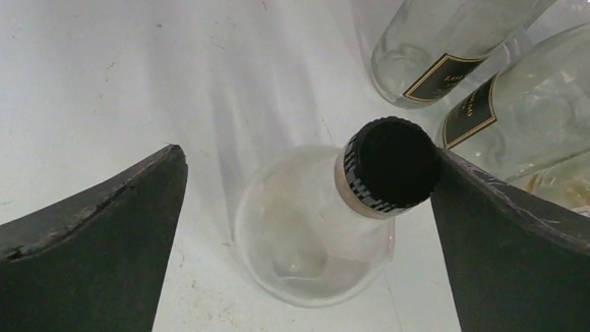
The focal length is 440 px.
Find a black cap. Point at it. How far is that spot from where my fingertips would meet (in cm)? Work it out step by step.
Where the fingertips would meet: at (302, 158), depth ≈ 14.9 cm
Black cap: at (392, 164), depth ≈ 13.3 cm
Forward = object depth − fingertip depth = 13.3 − 14.9 = -1.6 cm
Right of the fingertips ≈ 2.8 cm
Down from the fingertips ≈ 0.0 cm
Distance = √(forward² + right² + down²) = √((-1.6)² + 2.8² + 0.0²) = 3.2 cm
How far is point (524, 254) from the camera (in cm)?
8.3
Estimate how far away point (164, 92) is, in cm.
38.9
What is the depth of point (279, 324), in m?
0.34
